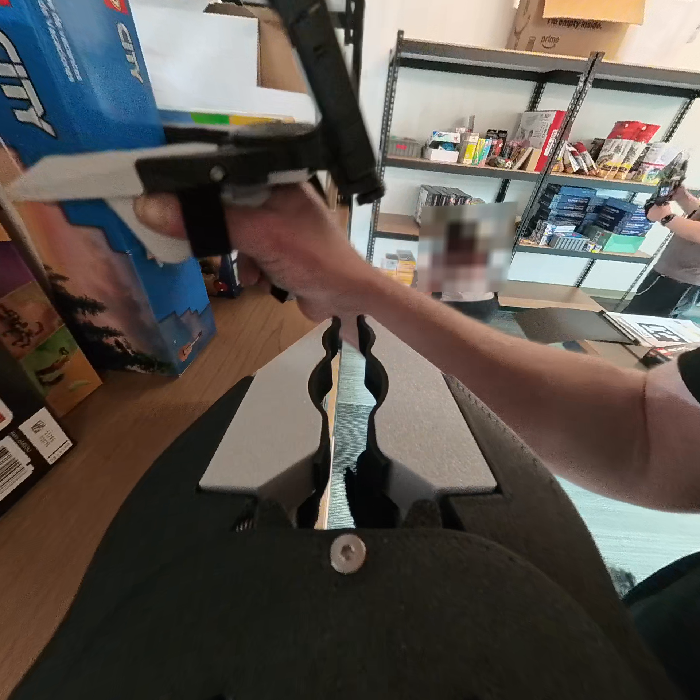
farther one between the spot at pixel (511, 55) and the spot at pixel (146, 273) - The spot at pixel (511, 55).
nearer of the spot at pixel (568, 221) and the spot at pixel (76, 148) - The spot at pixel (76, 148).
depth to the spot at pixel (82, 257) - 20 cm.
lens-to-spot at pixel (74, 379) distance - 23 cm.
